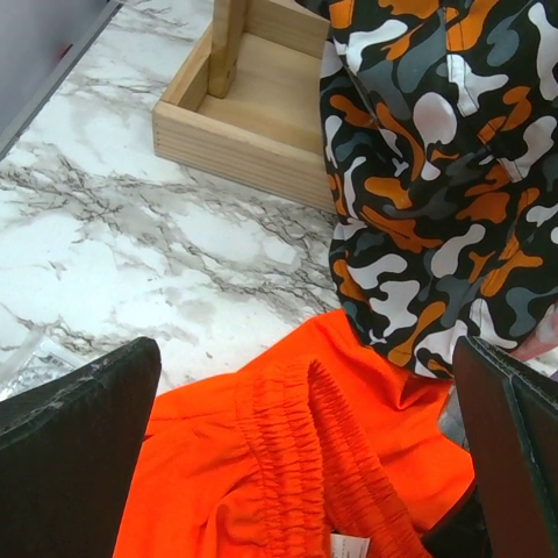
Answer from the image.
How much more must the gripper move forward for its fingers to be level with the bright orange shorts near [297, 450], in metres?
about 0.038m
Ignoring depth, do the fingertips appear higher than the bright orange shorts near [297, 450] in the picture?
yes
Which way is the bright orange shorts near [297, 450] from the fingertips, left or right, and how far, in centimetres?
1.5cm left
